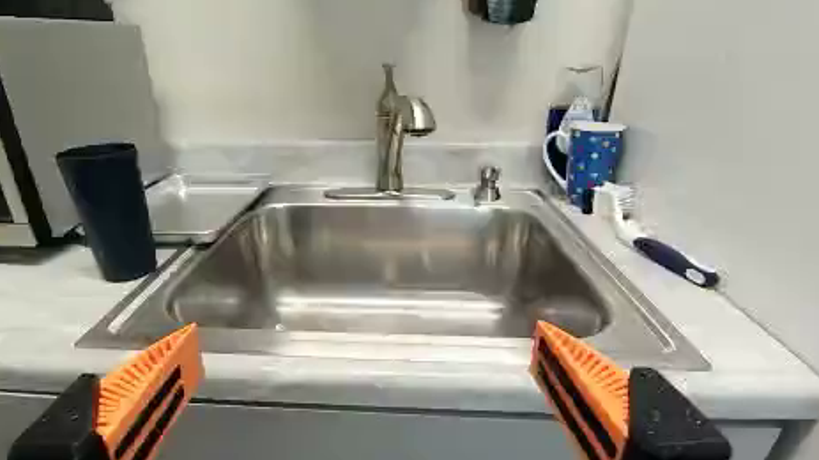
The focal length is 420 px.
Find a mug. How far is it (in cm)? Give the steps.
Pixel: (591, 142)
Edges: (566, 129), (611, 179)
Apparent size = √((611 − 566)² + (179 − 129)²) = 67 px
Physical size ≈ 11.8 cm
Depth = focal length × physical size / apparent size = 420 × 11.8 / 67 = 74.0 cm
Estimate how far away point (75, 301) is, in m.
0.522
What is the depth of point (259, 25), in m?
0.844
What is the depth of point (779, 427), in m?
0.387
